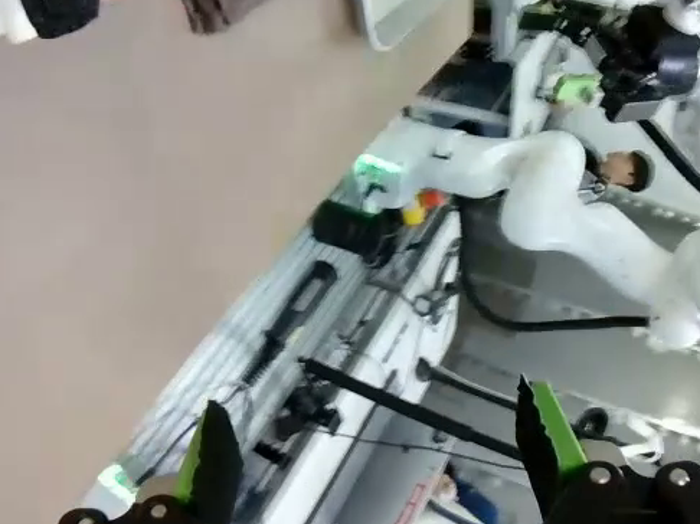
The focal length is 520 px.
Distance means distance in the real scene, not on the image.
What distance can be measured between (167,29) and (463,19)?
26.50 inches

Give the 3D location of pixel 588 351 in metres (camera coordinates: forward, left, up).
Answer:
(3.182, -1.587, -0.598)

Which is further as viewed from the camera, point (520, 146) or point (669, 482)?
point (520, 146)

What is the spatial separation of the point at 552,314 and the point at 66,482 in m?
3.43

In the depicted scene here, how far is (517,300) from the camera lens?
3.51 meters

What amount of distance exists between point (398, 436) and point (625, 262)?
28.18 inches

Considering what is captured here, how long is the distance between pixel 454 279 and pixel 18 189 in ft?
4.28

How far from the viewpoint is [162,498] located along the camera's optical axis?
0.309 ft

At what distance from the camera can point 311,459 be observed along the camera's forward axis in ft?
3.08

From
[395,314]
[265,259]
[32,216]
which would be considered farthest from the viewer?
[395,314]

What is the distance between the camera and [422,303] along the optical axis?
4.172ft

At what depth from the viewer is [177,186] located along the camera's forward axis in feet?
1.32

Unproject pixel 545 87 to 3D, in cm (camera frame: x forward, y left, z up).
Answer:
(231.1, -94.1, 85.7)

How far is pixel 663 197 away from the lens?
12.561ft

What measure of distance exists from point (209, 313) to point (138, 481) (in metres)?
0.32

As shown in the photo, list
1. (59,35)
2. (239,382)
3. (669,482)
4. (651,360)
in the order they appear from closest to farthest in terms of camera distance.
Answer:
1. (669,482)
2. (59,35)
3. (239,382)
4. (651,360)

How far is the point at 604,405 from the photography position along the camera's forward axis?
2.93 m

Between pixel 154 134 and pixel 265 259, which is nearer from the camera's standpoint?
pixel 154 134

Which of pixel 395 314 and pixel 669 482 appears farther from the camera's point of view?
pixel 395 314

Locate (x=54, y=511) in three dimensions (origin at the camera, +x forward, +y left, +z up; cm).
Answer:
(35.8, 25.5, -21.0)

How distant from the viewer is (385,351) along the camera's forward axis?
1146 millimetres

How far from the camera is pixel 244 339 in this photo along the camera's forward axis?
0.82m

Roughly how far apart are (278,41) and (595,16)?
0.30m
